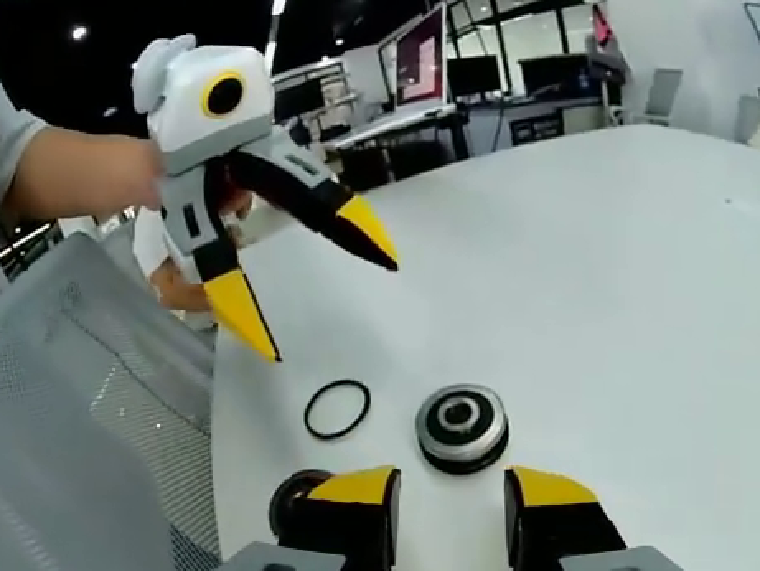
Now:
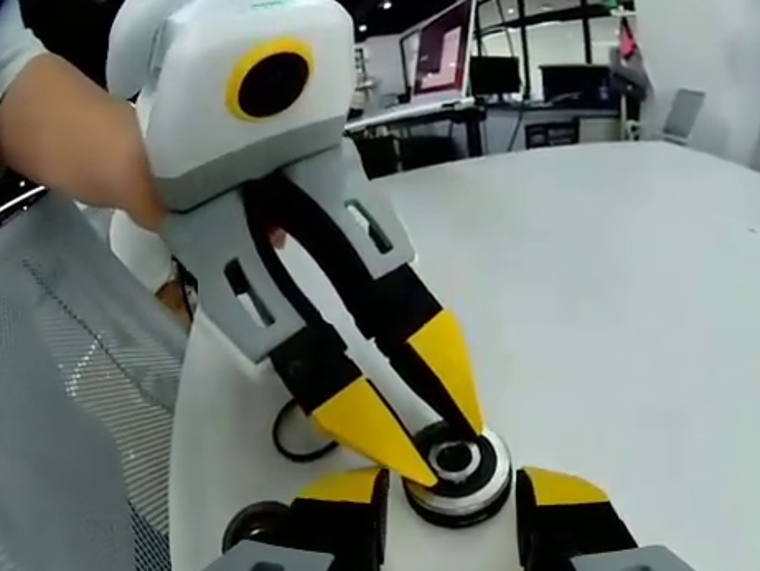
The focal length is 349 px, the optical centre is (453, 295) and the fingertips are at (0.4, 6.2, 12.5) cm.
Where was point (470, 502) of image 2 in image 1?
[472, 448]
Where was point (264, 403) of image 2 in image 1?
[294, 399]
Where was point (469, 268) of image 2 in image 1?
[461, 264]
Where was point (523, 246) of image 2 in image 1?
[510, 240]
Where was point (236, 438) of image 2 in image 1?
[272, 431]
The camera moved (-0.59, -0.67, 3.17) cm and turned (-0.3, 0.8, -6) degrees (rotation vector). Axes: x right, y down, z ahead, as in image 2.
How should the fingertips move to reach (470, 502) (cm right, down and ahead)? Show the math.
Same point in image 1: (472, 448)
Lens distortion: too large to triangulate
Depth ≈ 10.6 cm
Right of the camera ≈ 0.6 cm
Down from the camera ≈ 7.2 cm
From the fingertips = (right, down, depth) − fingertips = (0.6, 7.2, 10.6) − (0.4, 6.2, 12.5) = (0.2, 1.0, -1.9) cm
Is that point where the fingertips would close? maybe
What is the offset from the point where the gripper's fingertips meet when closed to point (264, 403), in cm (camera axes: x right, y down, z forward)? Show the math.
Same point in image 1: (294, 399)
Lens distortion: too large to triangulate
Depth ≈ 17.0 cm
Right of the camera ≈ -10.6 cm
Down from the camera ≈ 6.1 cm
From the fingertips = (right, down, depth) − fingertips = (-10.6, 6.1, 17.0) − (0.4, 6.2, 12.5) = (-11.0, -0.1, 4.5) cm
Is that point where the fingertips would close? no
